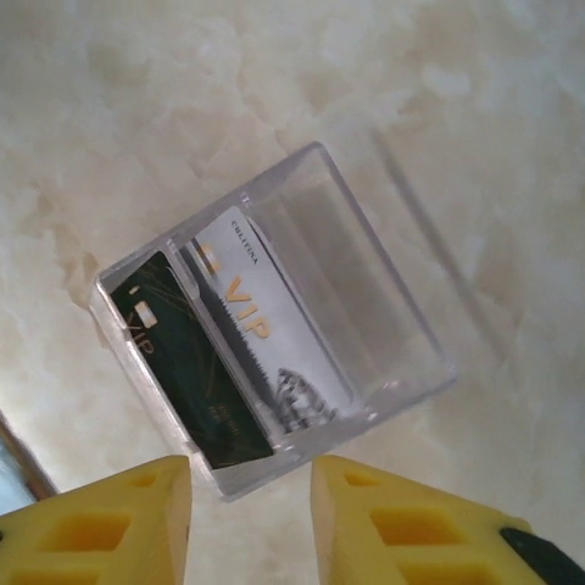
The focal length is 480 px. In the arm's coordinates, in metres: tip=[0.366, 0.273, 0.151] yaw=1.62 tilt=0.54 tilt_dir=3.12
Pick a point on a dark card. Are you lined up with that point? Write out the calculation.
Dark card: at (199, 373)
Where the gripper would land: (239, 408)
Gap right in the image ~ -0.016 m
Gap up in the image ~ 0.013 m
Image right, in the arm's axes = (cos(yaw), sin(yaw)) = (cos(1.62), sin(1.62)) = (-0.049, 0.999)
Image up, in the arm's axes = (-sin(yaw), cos(yaw)) = (-0.999, -0.049)
Move = gap right * image right + gap up * image up = -0.016 * (-0.049, 0.999) + 0.013 * (-0.999, -0.049) = (-0.012, -0.017) m
Goal = tip + move = (0.366, 0.273) + (-0.012, -0.017) = (0.354, 0.256) m
Distance to move = sqrt((-0.012)**2 + (-0.017)**2) = 0.021 m
Lined up (within 0.02 m)? 0.021 >= 0.02, so no
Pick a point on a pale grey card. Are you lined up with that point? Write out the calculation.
Pale grey card: at (268, 328)
Where the gripper would land: (239, 408)
Gap right in the image ~ 0.011 m
Gap up in the image ~ 0.032 m
Image right, in the arm's axes = (cos(yaw), sin(yaw)) = (cos(1.62), sin(1.62)) = (-0.049, 0.999)
Image up, in the arm's axes = (-sin(yaw), cos(yaw)) = (-0.999, -0.049)
Move = gap right * image right + gap up * image up = 0.011 * (-0.049, 0.999) + 0.032 * (-0.999, -0.049) = (-0.033, 0.009) m
Goal = tip + move = (0.366, 0.273) + (-0.033, 0.009) = (0.333, 0.282) m
Distance to move = sqrt((-0.033)**2 + 0.009**2) = 0.034 m
Lined up (within 0.02 m)? 0.034 >= 0.02, so no
